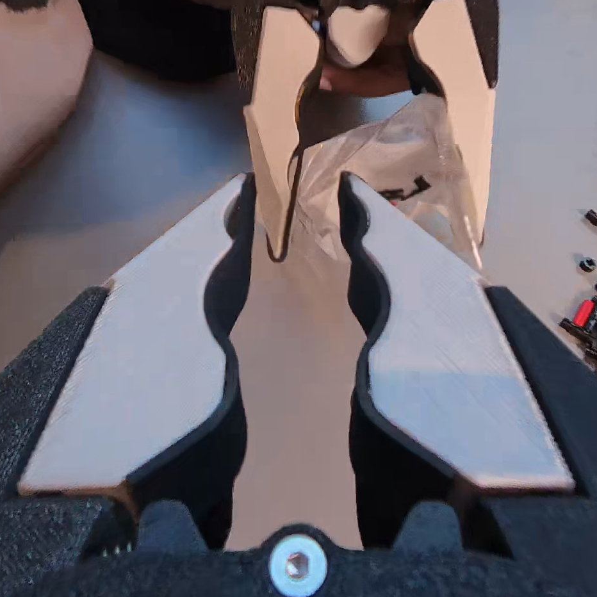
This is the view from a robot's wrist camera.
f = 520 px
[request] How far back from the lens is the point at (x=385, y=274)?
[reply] It's 99 millimeters away.
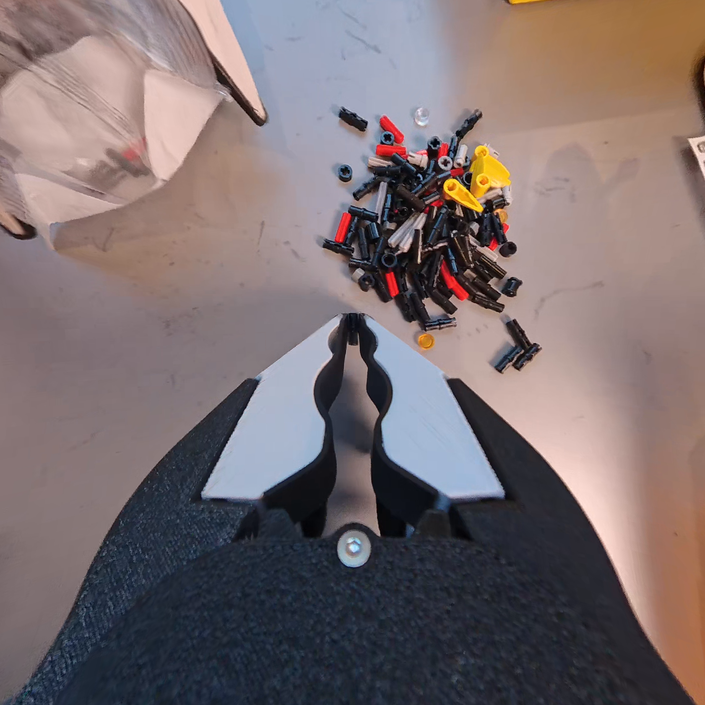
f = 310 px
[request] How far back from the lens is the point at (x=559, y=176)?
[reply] It's 166 millimeters away.
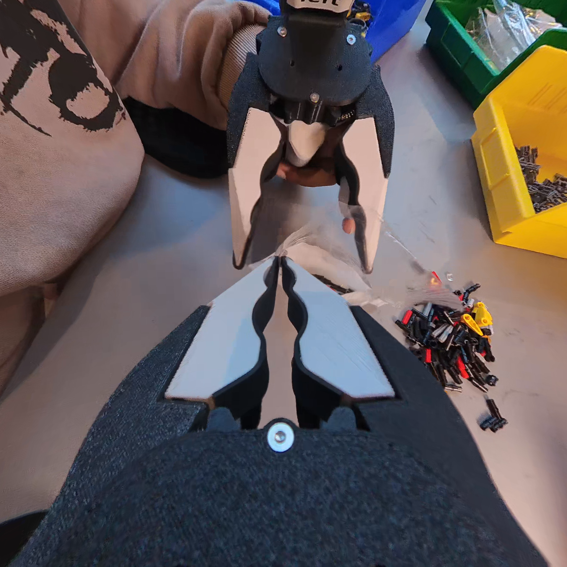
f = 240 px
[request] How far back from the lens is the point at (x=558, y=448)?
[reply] It's 209 millimeters away.
